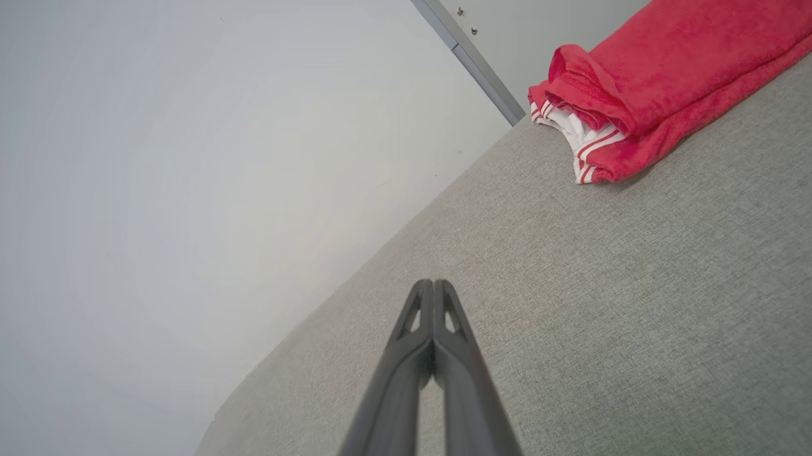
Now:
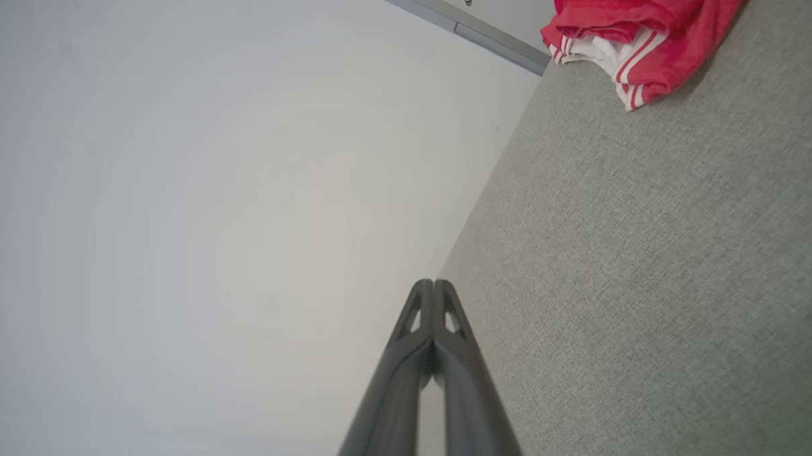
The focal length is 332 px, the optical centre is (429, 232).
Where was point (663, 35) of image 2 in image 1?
[622, 135]
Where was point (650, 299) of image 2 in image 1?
[549, 337]
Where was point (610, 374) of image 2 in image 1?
[499, 390]
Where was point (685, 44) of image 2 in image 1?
[636, 150]
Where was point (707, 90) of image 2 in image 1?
[639, 190]
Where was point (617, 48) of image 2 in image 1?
[585, 130]
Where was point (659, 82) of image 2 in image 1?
[608, 170]
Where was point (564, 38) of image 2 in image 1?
[547, 102]
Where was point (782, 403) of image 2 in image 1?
[624, 438]
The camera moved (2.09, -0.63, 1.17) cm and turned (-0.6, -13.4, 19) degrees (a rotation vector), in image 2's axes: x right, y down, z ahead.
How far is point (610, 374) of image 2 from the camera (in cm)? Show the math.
Same point in image 1: (499, 390)
Lens distortion: small
Corrected for the turn = (499, 390) rotated by (0.6, 13.4, -19) degrees = (638, 354)
Disparity in x = 638 - 610 = 28 px
Pixels from centre = 638 - 429 = 209 px
Depth = (focal length × move right - pixels from centre × move ahead) / disparity = (332 × 2.09 - 209 × 1.17) / 28 = (693.88 - 244.53) / 28 = 449.35 / 28 = 16.0 cm
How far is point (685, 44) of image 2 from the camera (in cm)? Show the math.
Same point in image 1: (636, 150)
Lens distortion: too large to triangulate
Estimated depth ≈ 16.6 cm
